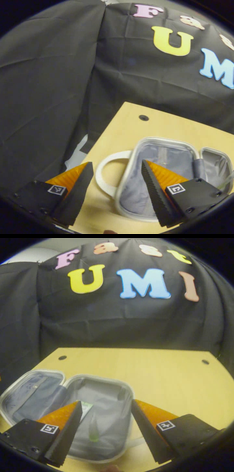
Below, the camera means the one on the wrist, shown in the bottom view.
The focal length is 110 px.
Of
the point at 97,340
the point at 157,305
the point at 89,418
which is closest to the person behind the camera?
the point at 89,418

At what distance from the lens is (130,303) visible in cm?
59.6

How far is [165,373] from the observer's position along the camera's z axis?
39.4 centimetres

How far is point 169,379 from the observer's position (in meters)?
0.36

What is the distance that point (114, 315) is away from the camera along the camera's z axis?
0.65 metres

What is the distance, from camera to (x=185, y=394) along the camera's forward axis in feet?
0.91

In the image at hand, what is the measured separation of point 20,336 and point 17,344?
0.09m

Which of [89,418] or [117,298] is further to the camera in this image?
[117,298]

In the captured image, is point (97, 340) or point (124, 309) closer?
point (124, 309)

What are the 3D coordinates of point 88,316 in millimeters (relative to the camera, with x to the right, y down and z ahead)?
(-198, -322, 681)

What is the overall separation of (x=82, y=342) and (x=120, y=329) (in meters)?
0.32

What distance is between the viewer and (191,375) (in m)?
0.36

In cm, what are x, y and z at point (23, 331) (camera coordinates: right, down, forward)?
(-71.8, -22.2, 53.9)

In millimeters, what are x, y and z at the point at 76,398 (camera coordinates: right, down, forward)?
(-122, 152, 274)

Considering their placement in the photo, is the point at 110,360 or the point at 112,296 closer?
the point at 110,360

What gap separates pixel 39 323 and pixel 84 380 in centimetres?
88.1

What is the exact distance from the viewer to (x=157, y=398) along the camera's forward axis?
28.5cm

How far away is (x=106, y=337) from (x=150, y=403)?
586mm

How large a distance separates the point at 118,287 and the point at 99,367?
1.943 feet

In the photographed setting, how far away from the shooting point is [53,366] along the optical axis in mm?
454

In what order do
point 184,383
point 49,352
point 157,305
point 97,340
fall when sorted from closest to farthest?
point 184,383 < point 157,305 < point 97,340 < point 49,352

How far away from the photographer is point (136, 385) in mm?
346

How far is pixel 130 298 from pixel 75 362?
1.834 ft
